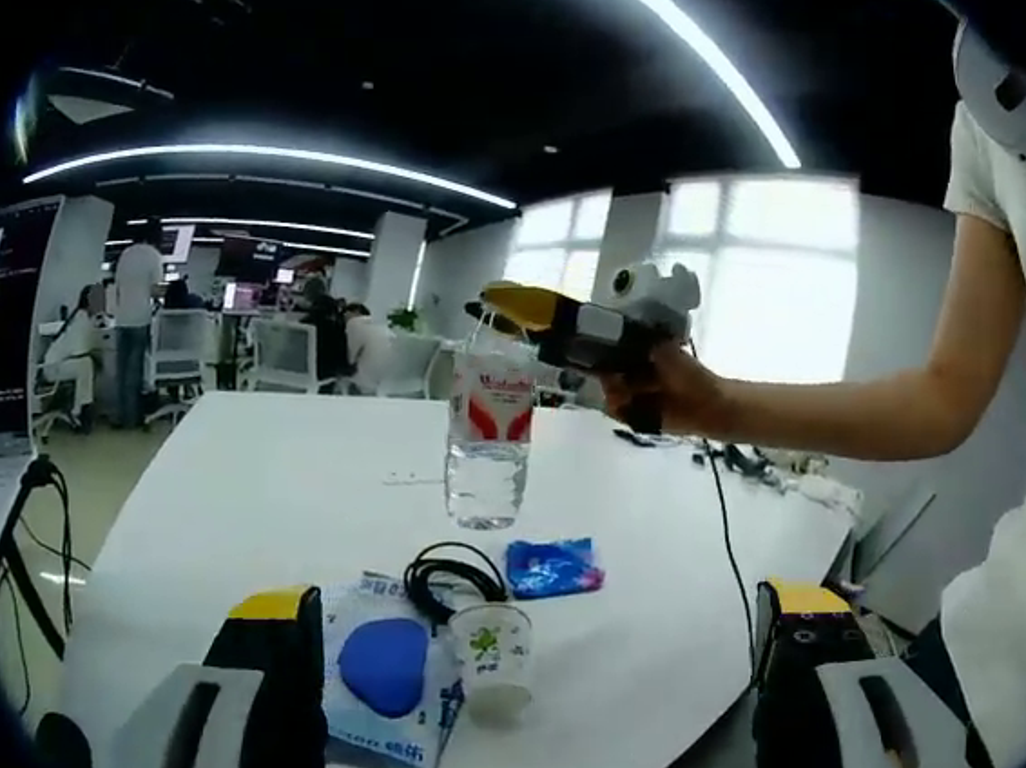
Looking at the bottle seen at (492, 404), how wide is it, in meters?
Looks like 0.053 meters.
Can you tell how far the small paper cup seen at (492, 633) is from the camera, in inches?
It's about 10.9 inches away.
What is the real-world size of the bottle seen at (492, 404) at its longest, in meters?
Around 0.134 meters, longest side.
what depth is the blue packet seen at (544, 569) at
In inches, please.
The camera is 17.8 inches from the blue packet seen at (544, 569).
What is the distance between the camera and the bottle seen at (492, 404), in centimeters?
Approximately 24.6 centimeters.
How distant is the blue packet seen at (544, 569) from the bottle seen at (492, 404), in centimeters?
Roughly 28.4 centimeters.
